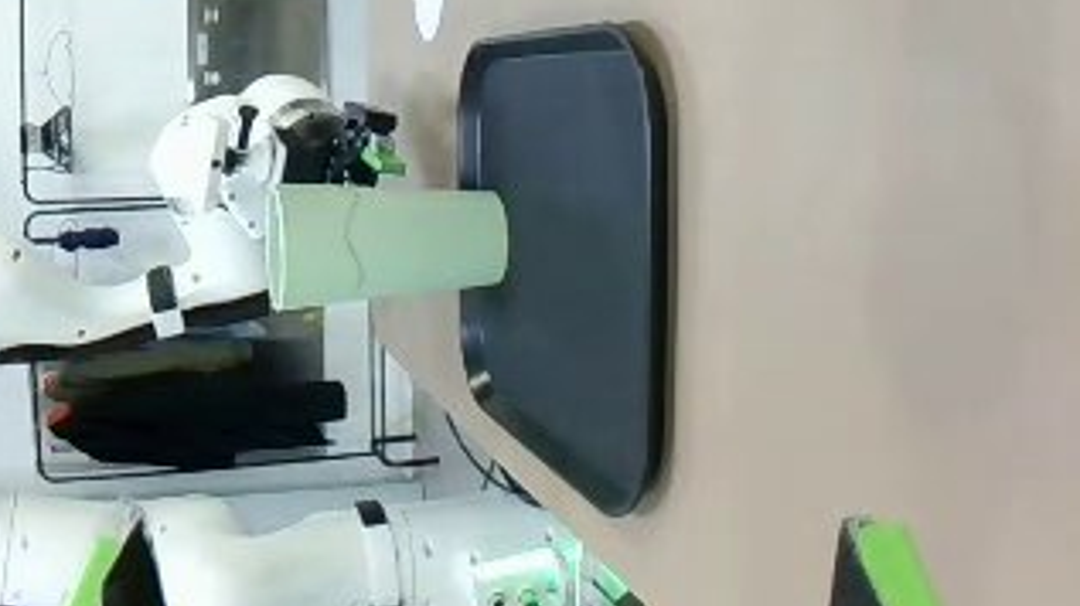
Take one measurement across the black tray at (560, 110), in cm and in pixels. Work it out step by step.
Physical size: about 26.3 cm
Edges: (562, 32), (562, 474)
Size in pixels = 474 - 32 = 442 px
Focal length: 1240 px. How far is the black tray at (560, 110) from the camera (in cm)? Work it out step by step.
Distance from the camera = focal length * physical size / size in pixels = 1240 * 26.3 / 442 = 73.8 cm
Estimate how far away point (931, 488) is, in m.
0.40
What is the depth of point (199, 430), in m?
4.35
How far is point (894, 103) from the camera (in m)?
0.42
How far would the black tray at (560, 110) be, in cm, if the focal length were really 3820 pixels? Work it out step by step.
Distance from the camera = focal length * physical size / size in pixels = 3820 * 26.3 / 442 = 227.3 cm
